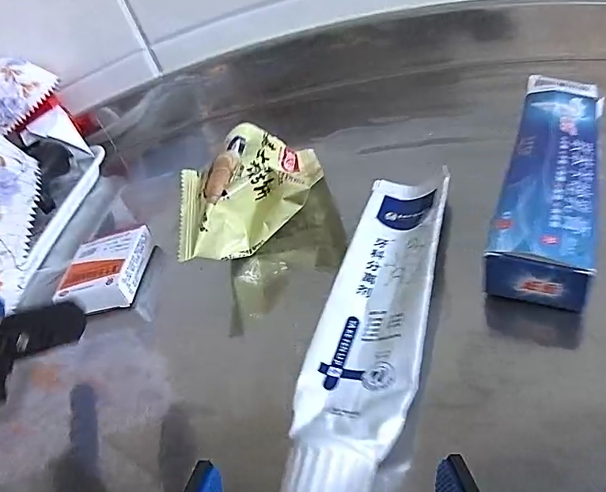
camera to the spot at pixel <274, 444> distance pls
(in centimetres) 16.2 centimetres
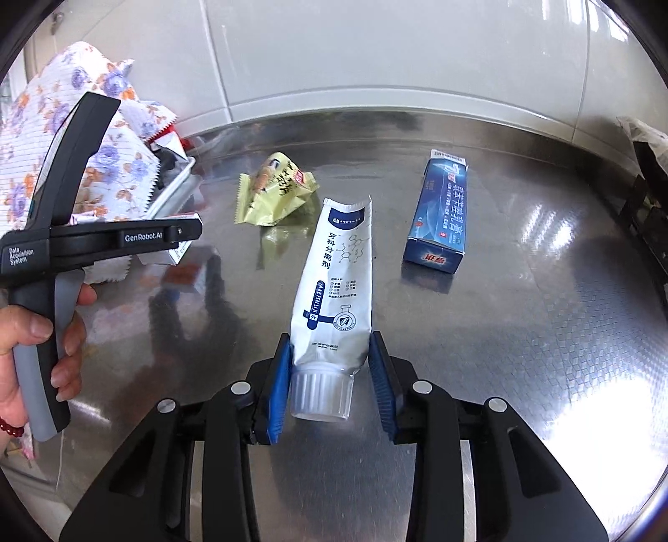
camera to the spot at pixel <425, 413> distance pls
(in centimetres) 6.3 centimetres
